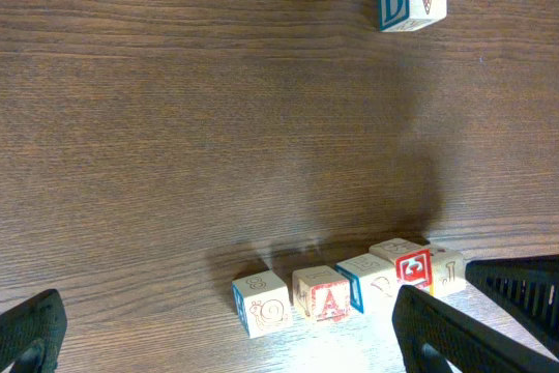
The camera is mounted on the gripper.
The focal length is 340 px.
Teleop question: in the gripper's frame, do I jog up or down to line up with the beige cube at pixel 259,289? down
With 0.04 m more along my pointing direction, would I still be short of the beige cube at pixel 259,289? yes
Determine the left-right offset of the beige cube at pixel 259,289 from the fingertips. right by 0.019 m
